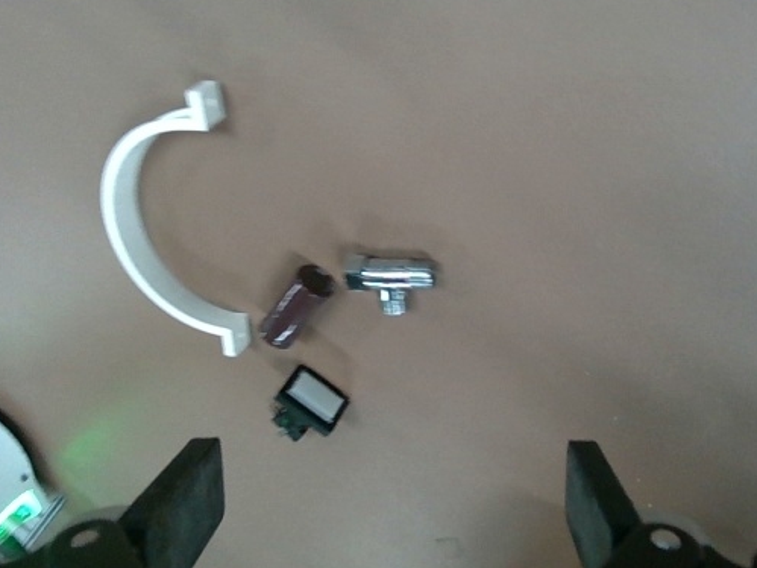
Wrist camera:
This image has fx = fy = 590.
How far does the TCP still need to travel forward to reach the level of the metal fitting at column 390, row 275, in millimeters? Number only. 221
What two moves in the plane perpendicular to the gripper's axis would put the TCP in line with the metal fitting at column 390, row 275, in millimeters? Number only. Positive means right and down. (-16, -27)
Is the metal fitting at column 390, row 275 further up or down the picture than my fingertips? up
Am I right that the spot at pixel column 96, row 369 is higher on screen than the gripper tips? yes
